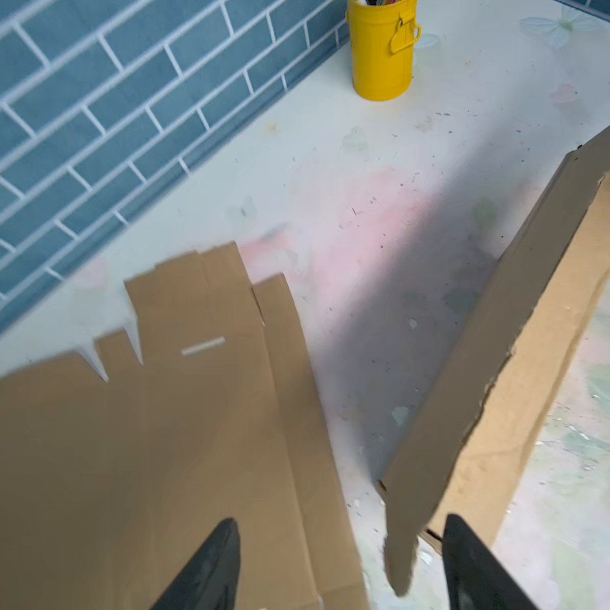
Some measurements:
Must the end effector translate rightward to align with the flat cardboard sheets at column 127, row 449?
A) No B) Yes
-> A)
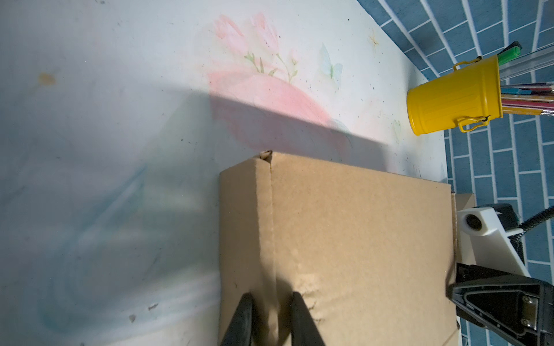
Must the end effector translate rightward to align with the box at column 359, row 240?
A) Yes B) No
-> A)
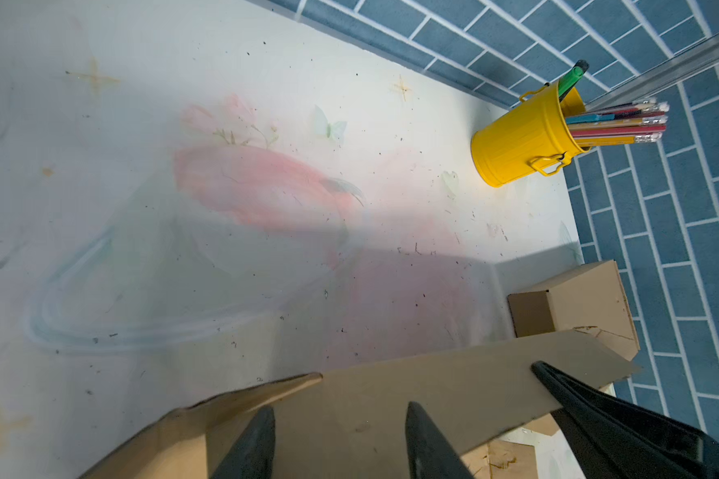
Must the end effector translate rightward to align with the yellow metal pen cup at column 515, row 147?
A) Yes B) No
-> A)
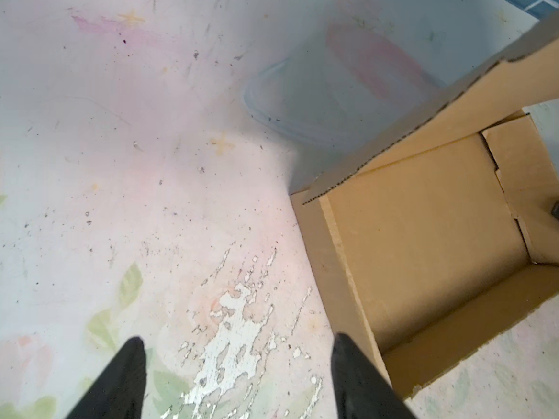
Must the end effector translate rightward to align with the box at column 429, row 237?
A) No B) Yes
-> B)
